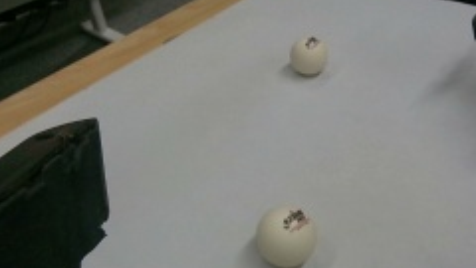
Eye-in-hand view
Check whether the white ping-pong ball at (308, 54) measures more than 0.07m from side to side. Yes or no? No.
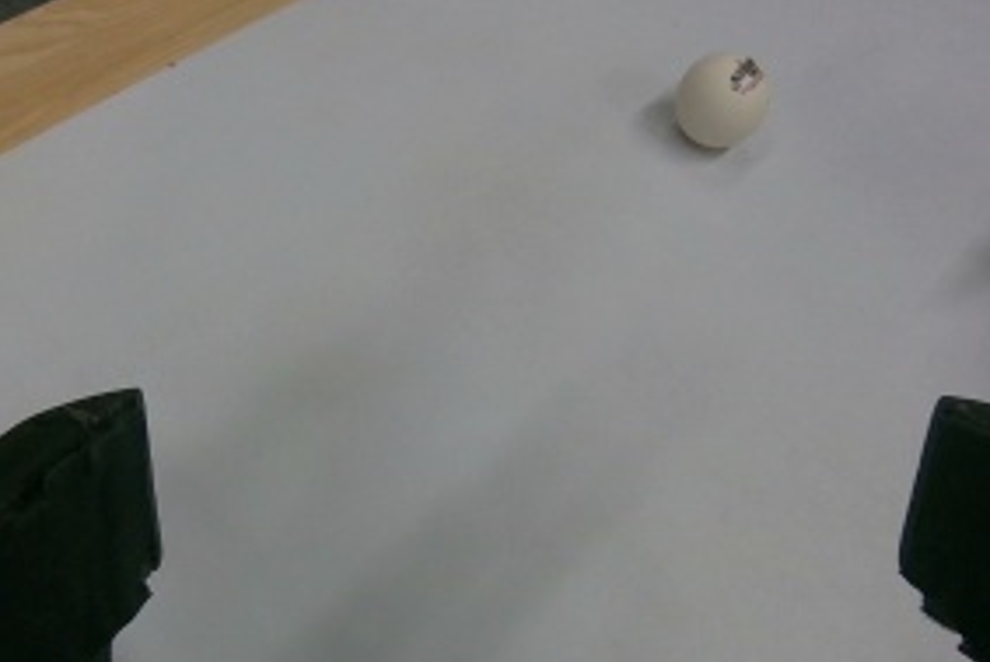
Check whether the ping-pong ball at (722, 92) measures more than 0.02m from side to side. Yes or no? Yes.
